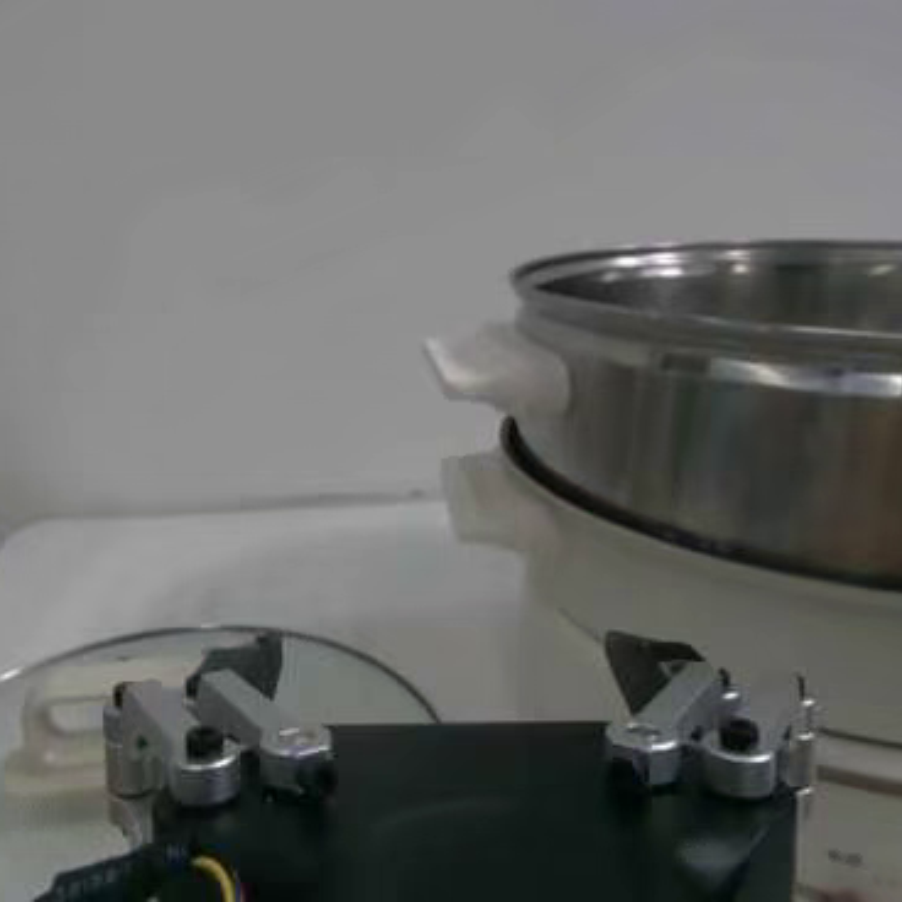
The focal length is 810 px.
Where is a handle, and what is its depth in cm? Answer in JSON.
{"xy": [498, 371], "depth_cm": 29.2}
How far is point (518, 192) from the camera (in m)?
0.613
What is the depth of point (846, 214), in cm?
63.5
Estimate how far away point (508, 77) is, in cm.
58.4
